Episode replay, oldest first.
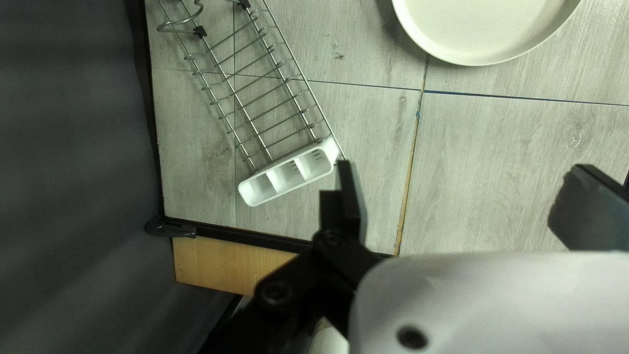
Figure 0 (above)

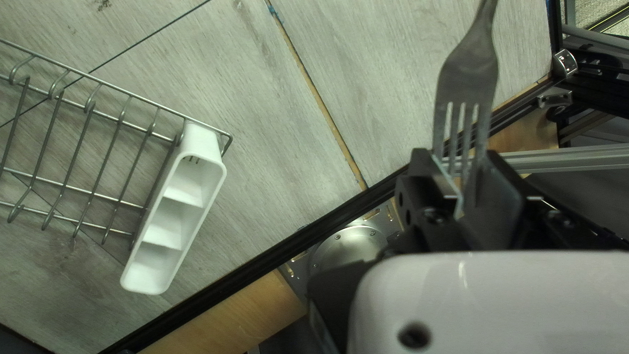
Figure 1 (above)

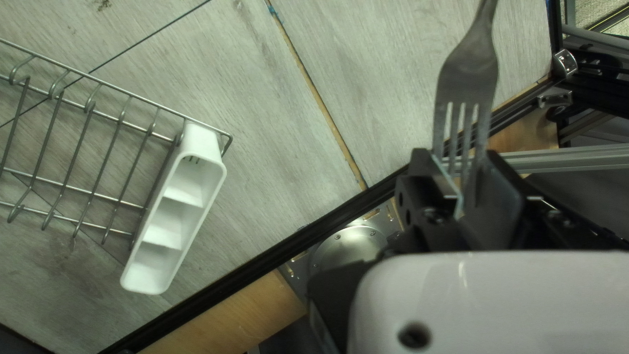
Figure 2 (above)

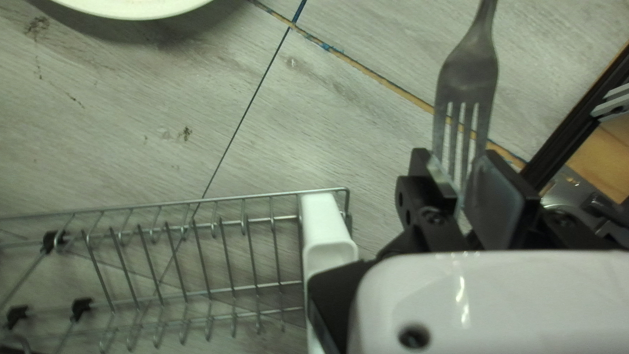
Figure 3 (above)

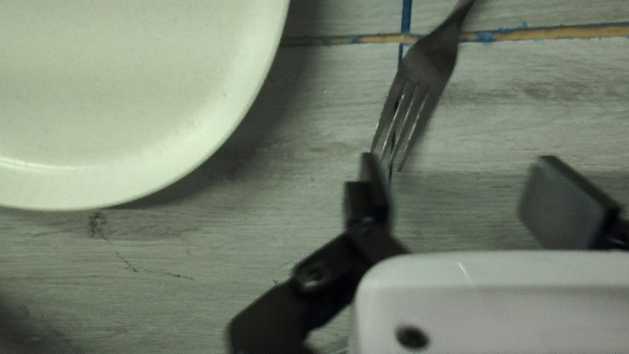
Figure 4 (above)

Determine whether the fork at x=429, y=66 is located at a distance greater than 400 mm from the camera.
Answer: Nope.
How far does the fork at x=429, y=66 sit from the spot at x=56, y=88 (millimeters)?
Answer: The distance is about 182 mm.
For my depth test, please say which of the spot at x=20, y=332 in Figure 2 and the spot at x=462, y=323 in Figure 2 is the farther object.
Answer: The spot at x=20, y=332 in Figure 2 is further away.
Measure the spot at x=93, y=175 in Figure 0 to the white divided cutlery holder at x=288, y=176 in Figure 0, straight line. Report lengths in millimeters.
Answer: approx 317 mm
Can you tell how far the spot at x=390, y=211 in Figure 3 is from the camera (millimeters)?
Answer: It's roughly 398 mm from the lens.
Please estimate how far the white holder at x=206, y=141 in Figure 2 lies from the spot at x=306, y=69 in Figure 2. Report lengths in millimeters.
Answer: Around 139 mm.
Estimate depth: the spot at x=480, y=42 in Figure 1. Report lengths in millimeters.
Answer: Roughly 158 mm.
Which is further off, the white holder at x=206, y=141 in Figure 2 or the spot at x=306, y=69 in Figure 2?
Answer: Looks like the spot at x=306, y=69 in Figure 2.
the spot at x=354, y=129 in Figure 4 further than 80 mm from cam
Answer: Yep.
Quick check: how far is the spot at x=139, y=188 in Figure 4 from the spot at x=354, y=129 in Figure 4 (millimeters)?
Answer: I'd say 115 mm.
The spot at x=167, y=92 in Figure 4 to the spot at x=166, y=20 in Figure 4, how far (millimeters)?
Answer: Just about 33 mm.
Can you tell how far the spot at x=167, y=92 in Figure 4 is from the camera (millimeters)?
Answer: The depth is 172 mm.
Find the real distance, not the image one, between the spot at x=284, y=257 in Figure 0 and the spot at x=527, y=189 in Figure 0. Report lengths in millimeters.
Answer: It's about 444 mm.
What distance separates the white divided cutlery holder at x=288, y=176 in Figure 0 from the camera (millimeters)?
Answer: Looks like 551 mm.
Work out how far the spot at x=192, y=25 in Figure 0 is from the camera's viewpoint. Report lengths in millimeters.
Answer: The camera is 583 mm from the spot at x=192, y=25 in Figure 0.
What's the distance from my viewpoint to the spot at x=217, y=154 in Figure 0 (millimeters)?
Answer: I'd say 656 mm.
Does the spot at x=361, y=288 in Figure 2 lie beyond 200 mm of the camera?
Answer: Nope.
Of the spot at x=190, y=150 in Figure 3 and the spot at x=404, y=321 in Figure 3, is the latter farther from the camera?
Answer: Nope.
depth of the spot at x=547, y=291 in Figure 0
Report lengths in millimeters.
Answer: Depth: 72 mm.
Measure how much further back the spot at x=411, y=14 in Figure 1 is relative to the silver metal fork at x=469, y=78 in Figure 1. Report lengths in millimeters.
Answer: by 236 mm
